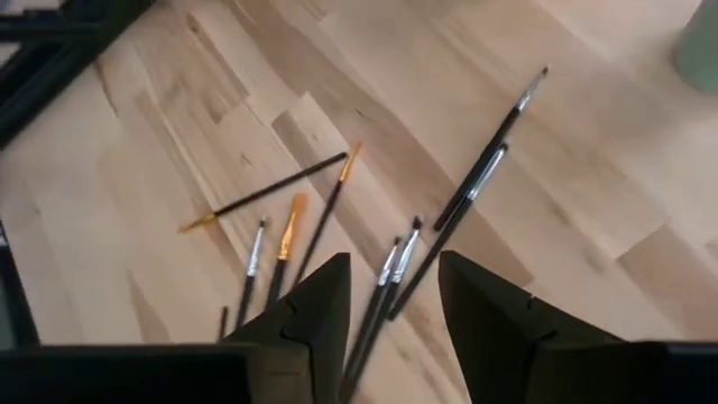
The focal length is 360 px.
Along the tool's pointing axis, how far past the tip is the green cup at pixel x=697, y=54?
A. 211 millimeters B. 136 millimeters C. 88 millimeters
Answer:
B
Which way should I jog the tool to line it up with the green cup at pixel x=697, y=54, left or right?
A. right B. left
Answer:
A
